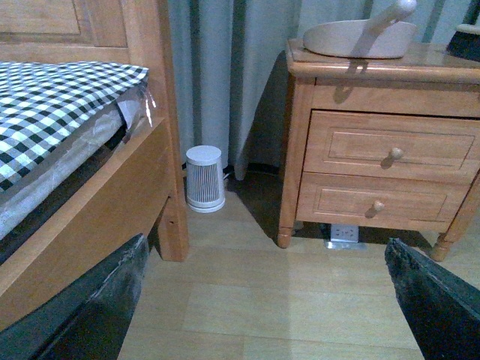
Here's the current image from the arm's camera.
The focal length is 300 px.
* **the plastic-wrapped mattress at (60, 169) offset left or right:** 0.199 m to the left
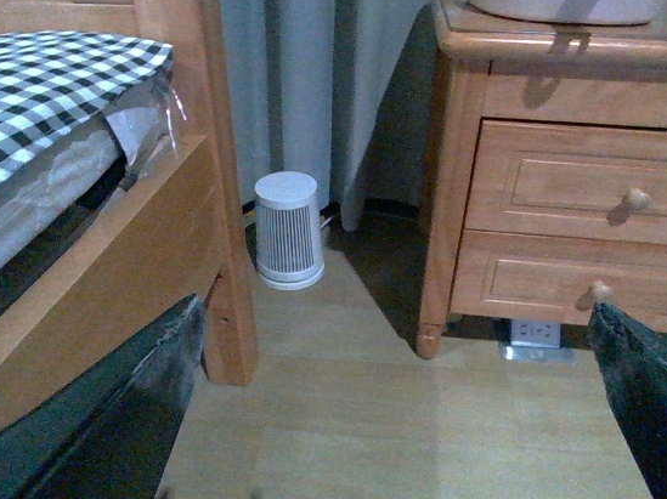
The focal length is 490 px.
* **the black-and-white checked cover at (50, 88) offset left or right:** 0.206 m to the left
